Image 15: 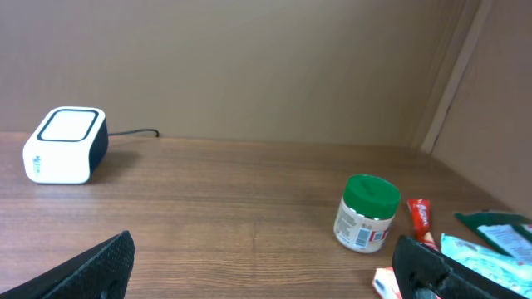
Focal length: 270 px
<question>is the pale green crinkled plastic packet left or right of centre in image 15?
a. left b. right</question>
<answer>b</answer>
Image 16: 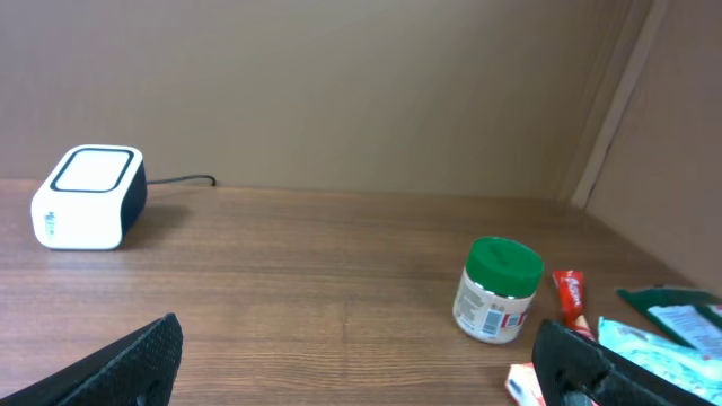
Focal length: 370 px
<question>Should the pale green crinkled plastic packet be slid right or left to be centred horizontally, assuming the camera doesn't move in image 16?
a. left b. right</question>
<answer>a</answer>
